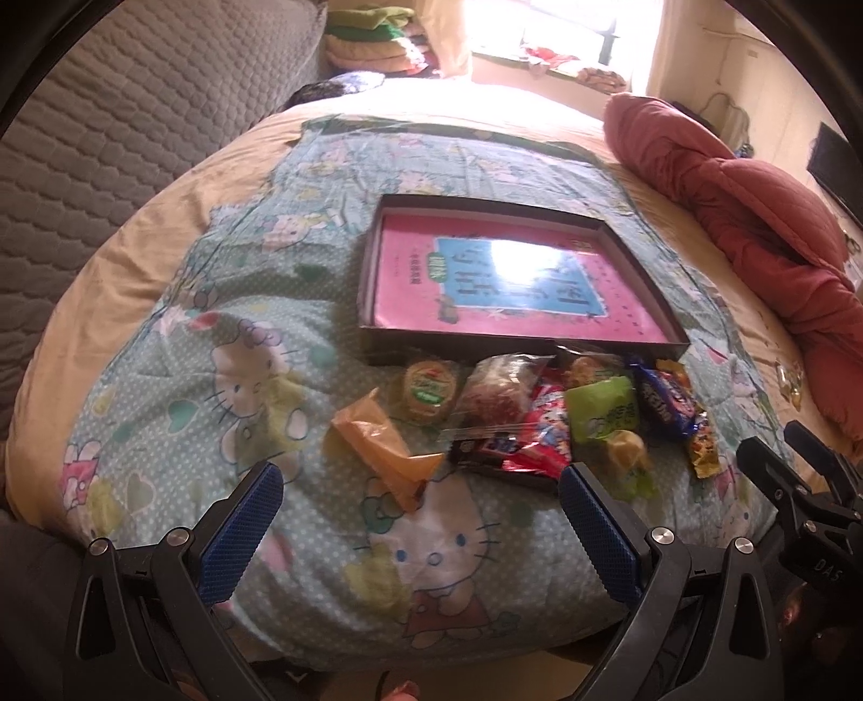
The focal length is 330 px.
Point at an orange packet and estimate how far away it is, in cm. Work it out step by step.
Position in the image: (364, 424)
Edge pixels: (356, 401), (425, 484)
Size in the image = sqrt((425 - 356)^2 + (484 - 401)^2) = 108 px
Physical size ≈ 6.2 cm
Depth = focal length * physical size / size in the image = 330 * 6.2 / 108 = 18.9 cm
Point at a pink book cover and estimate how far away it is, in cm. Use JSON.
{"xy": [447, 273], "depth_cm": 30.6}
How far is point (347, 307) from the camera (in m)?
0.282
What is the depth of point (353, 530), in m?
0.165
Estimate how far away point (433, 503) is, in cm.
17.9
